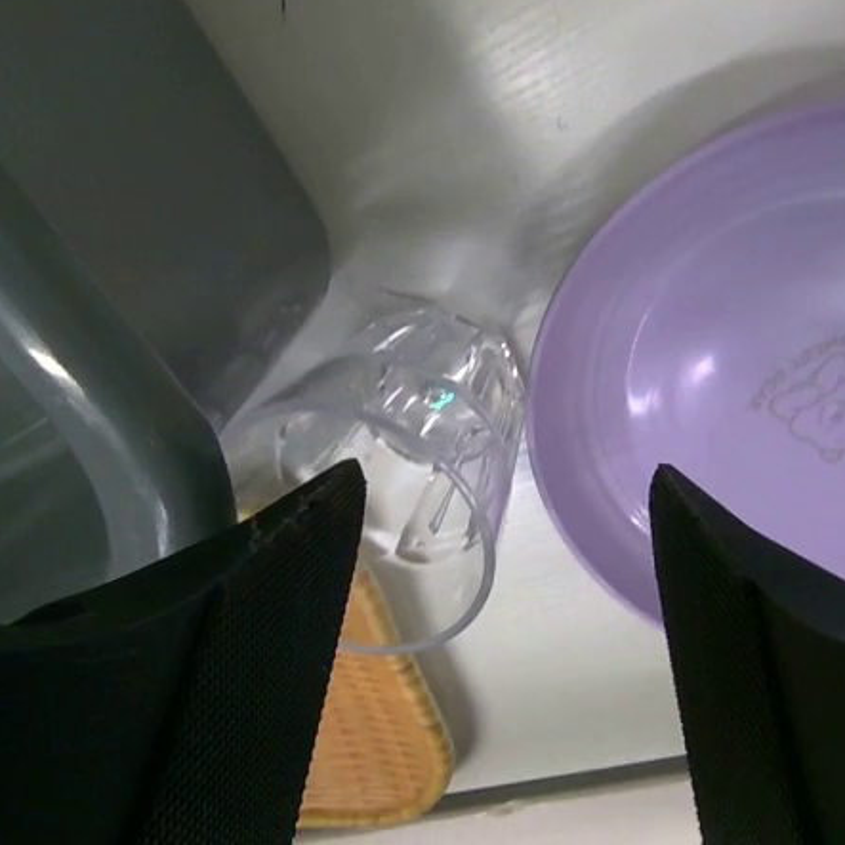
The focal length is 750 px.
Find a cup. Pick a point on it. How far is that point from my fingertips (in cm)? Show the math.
Where the fingertips would meet: pixel (504, 478), depth ≈ 14.9 cm
Cup: pixel (412, 445), depth ≈ 28.9 cm
Forward = object depth − fingertip depth = 28.9 − 14.9 = 14.0 cm
Right of the fingertips ≈ -4.1 cm
Down from the fingertips ≈ 0.5 cm
Total distance = √(forward² + right² + down²) = √(14.0² + (-4.1)² + 0.5²) = 14.6 cm
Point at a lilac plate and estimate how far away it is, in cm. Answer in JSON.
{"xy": [842, 369], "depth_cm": 23.9}
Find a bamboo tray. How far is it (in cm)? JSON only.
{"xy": [376, 750], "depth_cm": 35.2}
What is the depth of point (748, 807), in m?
0.08
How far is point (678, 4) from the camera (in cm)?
20.3
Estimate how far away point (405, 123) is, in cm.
23.2
